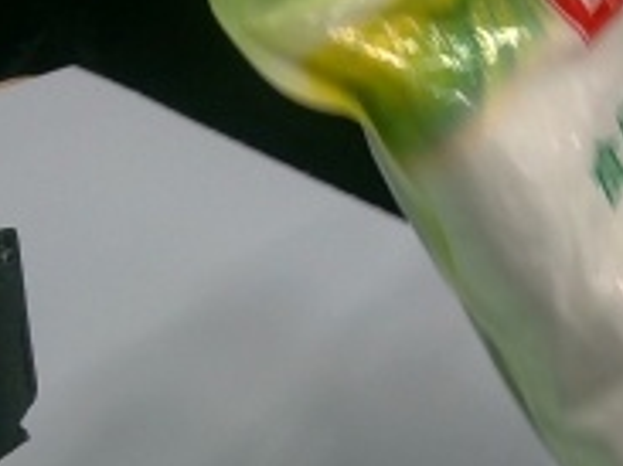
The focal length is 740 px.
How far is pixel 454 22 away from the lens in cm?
10.5

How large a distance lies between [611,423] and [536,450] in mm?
270

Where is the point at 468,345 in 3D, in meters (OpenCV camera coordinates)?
(0.093, 0.067, 0.439)

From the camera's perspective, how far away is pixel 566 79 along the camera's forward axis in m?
0.117

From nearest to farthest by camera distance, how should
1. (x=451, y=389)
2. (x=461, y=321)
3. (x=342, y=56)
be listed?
(x=342, y=56) < (x=451, y=389) < (x=461, y=321)

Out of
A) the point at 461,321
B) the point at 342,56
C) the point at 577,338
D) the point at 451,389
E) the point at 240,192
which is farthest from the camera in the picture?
the point at 240,192

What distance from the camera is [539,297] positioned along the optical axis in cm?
11.6

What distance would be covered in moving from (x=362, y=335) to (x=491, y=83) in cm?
32.6

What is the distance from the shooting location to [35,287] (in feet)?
1.282

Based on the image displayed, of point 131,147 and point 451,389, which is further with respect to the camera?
point 131,147

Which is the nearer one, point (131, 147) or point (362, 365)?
point (362, 365)

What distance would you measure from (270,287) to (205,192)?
0.104 meters

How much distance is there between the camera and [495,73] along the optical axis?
0.108 metres

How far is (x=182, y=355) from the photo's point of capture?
375 millimetres

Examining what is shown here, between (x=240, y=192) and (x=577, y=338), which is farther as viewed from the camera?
(x=240, y=192)

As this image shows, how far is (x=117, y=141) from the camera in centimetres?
54.0

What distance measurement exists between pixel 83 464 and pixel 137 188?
0.226 meters

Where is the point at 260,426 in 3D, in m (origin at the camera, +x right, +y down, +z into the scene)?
(-0.024, 0.092, 0.349)

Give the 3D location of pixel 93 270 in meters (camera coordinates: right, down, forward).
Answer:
(-0.121, 0.021, 0.414)

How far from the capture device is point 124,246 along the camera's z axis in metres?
0.438

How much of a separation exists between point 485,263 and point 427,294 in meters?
0.363

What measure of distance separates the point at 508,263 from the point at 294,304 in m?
0.323

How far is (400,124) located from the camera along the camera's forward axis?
0.336 ft
